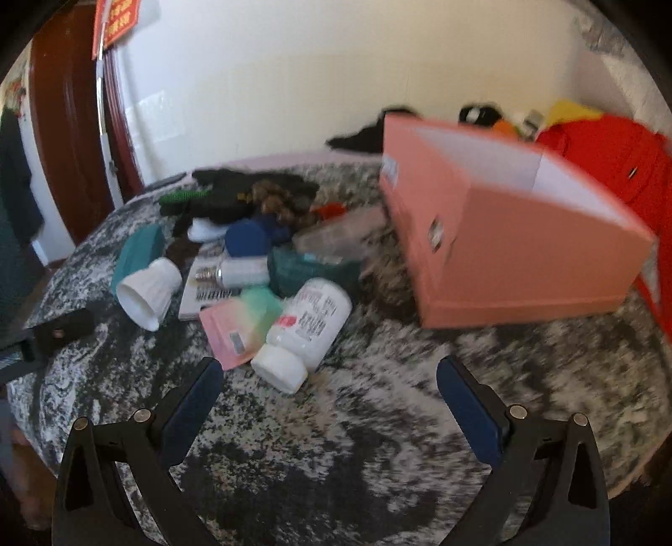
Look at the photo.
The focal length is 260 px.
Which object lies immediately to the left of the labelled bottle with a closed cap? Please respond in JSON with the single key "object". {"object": "pink and green pouch"}
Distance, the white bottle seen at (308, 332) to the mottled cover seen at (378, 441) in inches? That's roughly 3.5 in.
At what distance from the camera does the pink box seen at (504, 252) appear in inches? Roughly 6.3 in from the viewpoint.
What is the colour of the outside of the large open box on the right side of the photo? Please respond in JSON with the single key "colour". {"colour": "pink"}
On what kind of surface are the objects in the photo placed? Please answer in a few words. A table with a mottled black and grey cover
